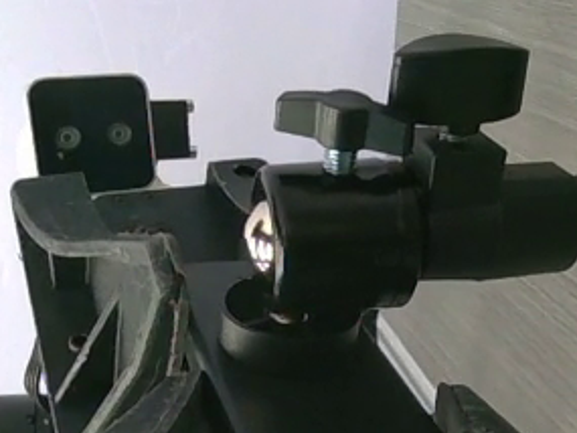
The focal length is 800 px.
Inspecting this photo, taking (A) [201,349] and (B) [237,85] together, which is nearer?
(A) [201,349]

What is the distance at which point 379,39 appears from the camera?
0.638 meters

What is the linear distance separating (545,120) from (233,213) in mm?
189

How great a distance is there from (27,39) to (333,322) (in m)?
0.494

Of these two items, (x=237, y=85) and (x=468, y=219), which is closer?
(x=468, y=219)

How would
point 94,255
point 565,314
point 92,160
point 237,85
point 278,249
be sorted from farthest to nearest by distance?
point 237,85, point 565,314, point 92,160, point 94,255, point 278,249

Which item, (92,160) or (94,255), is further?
(92,160)

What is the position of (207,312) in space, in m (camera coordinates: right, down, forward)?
(-0.016, 0.020, 0.160)

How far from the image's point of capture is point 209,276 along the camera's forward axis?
172mm

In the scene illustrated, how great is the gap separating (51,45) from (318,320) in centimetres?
49.0

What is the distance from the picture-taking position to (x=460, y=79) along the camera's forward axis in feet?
0.511

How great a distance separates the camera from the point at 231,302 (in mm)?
156

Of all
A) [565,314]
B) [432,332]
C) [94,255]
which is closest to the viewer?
[94,255]

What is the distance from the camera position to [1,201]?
2.013ft

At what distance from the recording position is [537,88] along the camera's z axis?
1.258 ft

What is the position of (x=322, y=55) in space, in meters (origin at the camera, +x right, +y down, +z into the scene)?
(0.028, -0.124, 0.632)

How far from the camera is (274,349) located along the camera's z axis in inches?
5.65

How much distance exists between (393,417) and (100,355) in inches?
3.69

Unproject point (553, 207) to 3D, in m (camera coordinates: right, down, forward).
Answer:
(0.054, -0.002, 0.159)

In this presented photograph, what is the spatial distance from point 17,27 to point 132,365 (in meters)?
0.466

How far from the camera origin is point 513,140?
40.9cm

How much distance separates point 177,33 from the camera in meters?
0.602

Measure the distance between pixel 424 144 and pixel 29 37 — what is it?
48.7 cm
